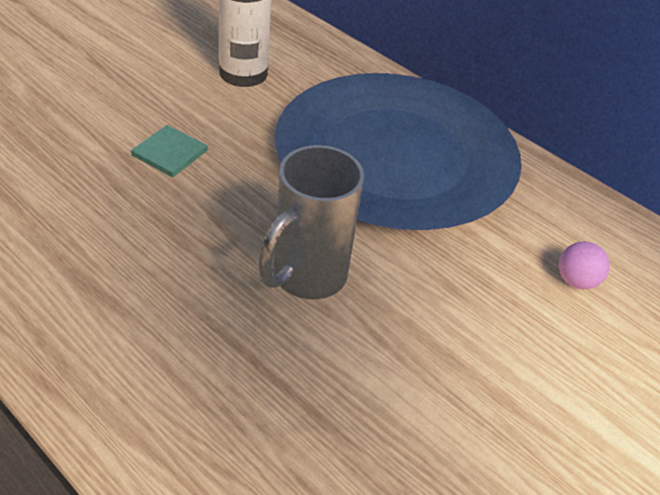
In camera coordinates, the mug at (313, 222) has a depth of 59 centimeters.
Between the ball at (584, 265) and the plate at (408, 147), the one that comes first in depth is the ball.
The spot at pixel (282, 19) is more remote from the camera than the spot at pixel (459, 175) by 19 centimeters.
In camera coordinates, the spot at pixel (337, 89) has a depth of 86 centimeters.
